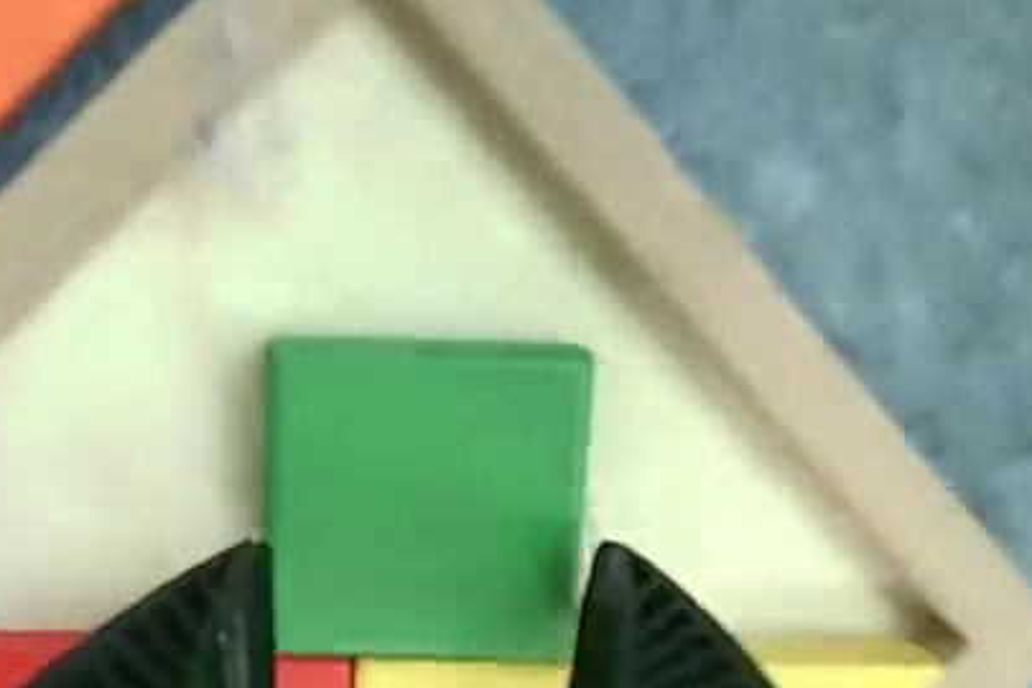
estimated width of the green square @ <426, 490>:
0.035 m
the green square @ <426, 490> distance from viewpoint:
0.126 m
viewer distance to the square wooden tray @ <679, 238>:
0.124 m
